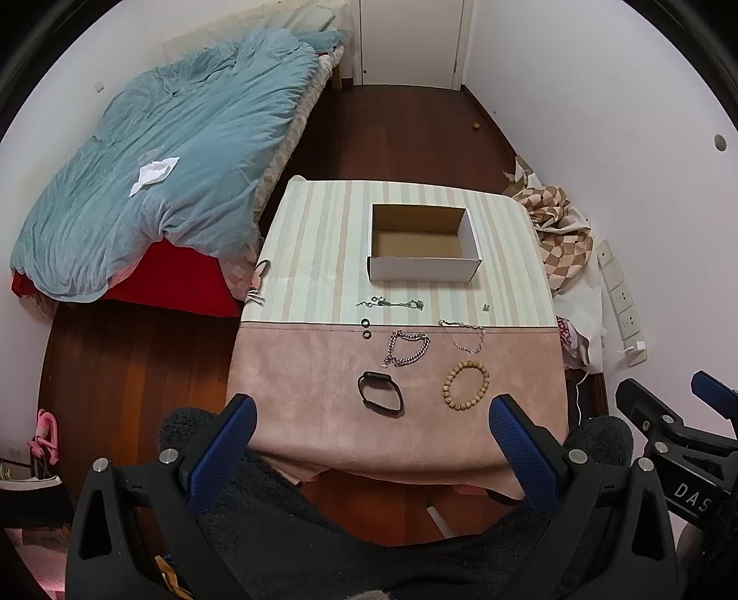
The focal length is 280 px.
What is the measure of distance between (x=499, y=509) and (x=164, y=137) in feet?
5.19

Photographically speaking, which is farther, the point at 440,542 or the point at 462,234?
the point at 462,234

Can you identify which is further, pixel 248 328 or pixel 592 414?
pixel 592 414

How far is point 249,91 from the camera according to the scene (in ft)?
2.11

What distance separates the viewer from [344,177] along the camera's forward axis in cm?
126.2

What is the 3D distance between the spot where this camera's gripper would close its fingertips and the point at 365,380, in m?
0.29

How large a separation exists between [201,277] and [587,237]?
1.16 m

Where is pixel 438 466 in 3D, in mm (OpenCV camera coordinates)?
(99, 222, 359)

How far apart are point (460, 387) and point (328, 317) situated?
0.773 ft

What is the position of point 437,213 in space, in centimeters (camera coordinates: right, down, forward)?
(12.4, -18.3, 49.1)

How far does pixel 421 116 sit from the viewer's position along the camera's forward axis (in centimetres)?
157.2

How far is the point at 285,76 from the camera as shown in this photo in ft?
2.34

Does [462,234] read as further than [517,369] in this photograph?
Yes

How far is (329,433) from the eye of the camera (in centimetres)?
37.9

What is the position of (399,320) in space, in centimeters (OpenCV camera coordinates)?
(4.6, 1.2, 45.5)

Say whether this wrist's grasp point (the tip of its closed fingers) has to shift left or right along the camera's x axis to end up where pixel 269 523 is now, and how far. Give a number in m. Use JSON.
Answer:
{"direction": "left", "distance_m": 0.120}

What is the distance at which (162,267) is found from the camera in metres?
0.56

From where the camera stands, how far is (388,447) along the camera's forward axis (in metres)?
0.37

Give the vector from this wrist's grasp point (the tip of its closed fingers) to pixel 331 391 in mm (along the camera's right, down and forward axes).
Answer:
(-58, 82, 276)

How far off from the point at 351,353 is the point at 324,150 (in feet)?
4.47

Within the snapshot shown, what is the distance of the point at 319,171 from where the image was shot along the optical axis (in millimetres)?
1285

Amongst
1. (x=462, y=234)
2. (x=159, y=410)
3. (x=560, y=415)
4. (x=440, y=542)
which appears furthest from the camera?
(x=159, y=410)

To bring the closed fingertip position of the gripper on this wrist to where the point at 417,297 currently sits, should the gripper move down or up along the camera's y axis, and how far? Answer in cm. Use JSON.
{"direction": "up", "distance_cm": 6.0}

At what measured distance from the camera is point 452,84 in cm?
180.3

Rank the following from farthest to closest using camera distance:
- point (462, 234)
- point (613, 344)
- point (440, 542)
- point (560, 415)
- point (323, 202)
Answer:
point (613, 344)
point (323, 202)
point (462, 234)
point (560, 415)
point (440, 542)

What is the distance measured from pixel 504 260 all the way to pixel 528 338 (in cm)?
16.4

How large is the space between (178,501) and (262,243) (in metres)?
0.65
